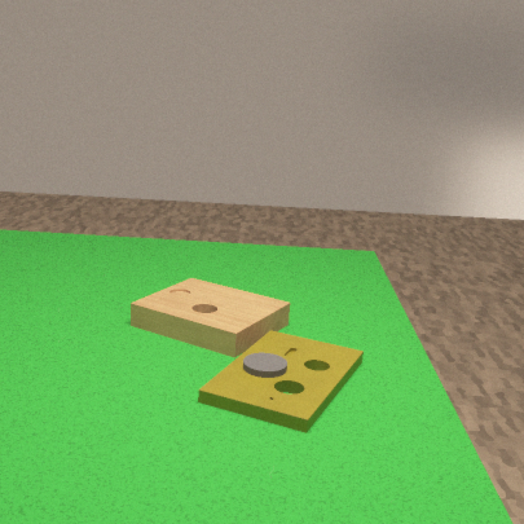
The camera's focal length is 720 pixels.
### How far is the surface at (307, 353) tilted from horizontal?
around 1°

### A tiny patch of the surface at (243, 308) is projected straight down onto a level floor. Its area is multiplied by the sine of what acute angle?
around 90°

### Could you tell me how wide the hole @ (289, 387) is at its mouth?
around 3.5 cm

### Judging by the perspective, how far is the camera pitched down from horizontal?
around 17°

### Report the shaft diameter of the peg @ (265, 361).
around 5.4 cm

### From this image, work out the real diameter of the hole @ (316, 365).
around 3.2 cm

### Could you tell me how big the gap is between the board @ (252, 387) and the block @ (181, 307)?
around 0.8 cm

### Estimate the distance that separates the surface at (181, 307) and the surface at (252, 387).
around 22.4 cm

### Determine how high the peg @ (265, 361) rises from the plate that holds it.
around 0.9 cm

